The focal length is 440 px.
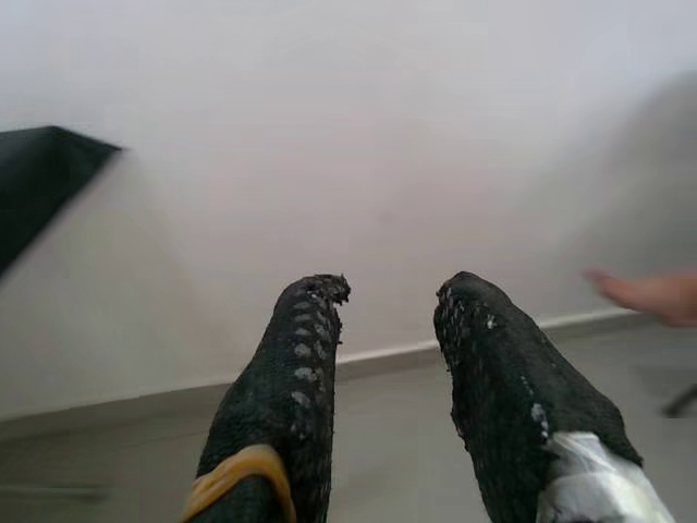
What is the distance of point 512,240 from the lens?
0.861 meters

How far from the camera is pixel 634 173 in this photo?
32.35 inches

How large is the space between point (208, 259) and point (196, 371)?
275 mm

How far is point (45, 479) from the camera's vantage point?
85.3 cm

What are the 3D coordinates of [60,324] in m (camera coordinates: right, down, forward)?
(-0.537, 0.124, 0.816)

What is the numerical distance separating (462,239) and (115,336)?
694mm

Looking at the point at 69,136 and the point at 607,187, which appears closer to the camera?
the point at 69,136

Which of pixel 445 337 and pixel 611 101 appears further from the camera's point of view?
pixel 611 101

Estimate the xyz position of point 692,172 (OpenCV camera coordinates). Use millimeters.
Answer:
(654, -162, 836)

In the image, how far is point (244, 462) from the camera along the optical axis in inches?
3.83

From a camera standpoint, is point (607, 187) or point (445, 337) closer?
point (445, 337)

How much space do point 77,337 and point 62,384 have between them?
13.2cm

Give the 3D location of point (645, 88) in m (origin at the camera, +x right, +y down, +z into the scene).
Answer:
(0.512, -0.292, 0.758)

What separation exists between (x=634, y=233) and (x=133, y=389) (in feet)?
3.565

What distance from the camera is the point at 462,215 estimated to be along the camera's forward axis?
81.8 centimetres

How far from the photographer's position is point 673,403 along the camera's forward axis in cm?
82.3

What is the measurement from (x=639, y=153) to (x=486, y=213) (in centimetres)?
29.9

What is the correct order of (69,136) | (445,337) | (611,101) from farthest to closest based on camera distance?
(611,101)
(69,136)
(445,337)

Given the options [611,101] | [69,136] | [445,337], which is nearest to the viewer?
[445,337]

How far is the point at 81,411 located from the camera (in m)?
0.929

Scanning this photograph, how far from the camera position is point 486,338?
7.4 centimetres

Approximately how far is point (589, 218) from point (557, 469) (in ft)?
2.895

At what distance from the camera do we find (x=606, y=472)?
0.089 meters
